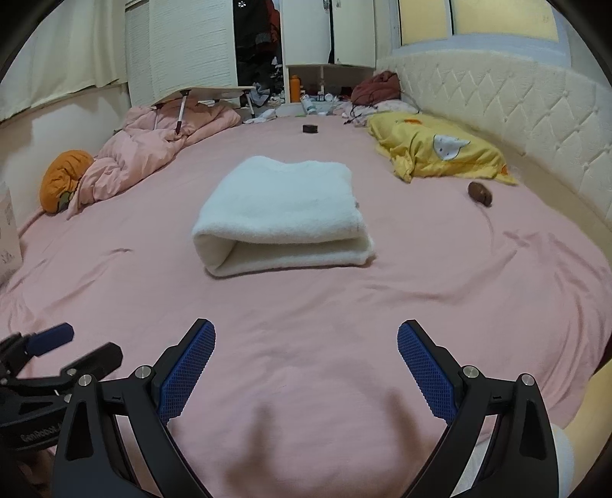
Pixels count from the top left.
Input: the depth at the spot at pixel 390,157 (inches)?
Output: 24.7 inches
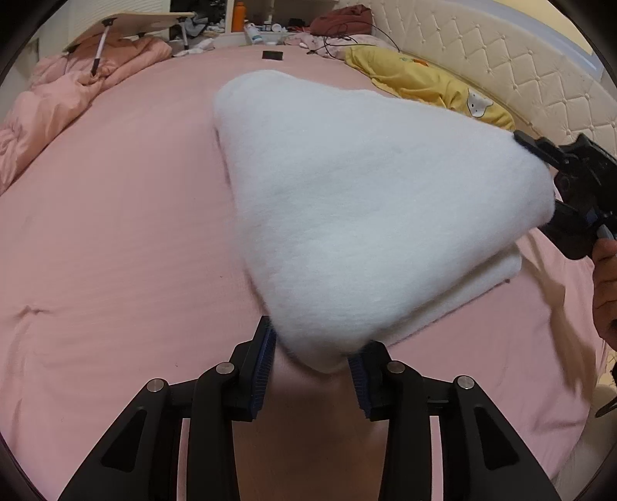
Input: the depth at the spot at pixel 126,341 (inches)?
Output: 4.1 inches
